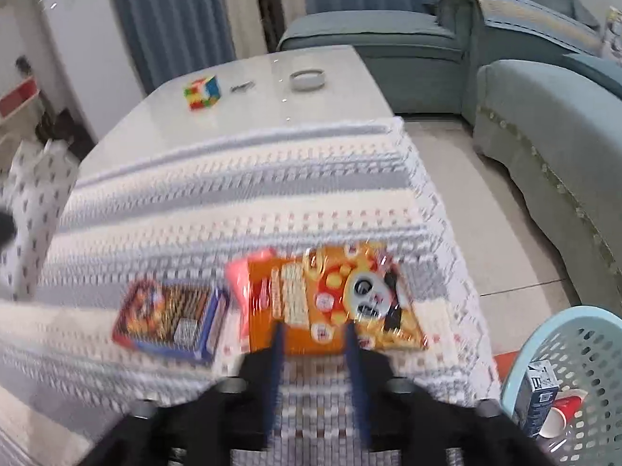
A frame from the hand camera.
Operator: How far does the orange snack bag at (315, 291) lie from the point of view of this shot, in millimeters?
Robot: The camera is 183 millimeters from the orange snack bag at (315, 291).
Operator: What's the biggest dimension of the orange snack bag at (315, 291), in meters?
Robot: Roughly 0.10 meters.
